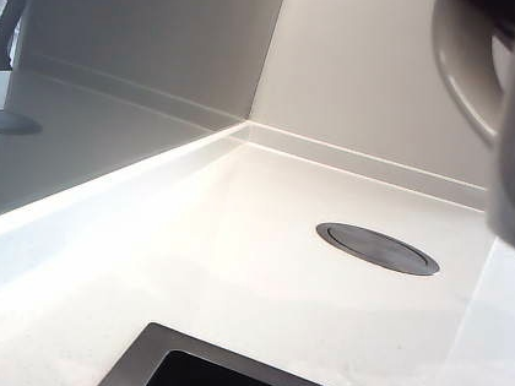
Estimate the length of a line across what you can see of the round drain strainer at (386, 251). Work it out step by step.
Actual size ≈ 16.4 cm
Edges: (318, 226), (436, 270)
Apparent size = √((436 - 318)² + (270 - 226)²) = 126 px
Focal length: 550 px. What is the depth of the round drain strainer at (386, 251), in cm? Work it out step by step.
Distance from the camera = focal length × actual size / apparent size = 550 × 16.4 / 126 = 71.6 cm
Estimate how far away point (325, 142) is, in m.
1.26
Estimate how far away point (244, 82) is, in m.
1.12
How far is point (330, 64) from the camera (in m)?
1.23
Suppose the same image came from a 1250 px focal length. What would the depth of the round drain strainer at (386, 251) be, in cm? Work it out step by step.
Distance from the camera = focal length × actual size / apparent size = 1250 × 16.4 / 126 = 162.7 cm
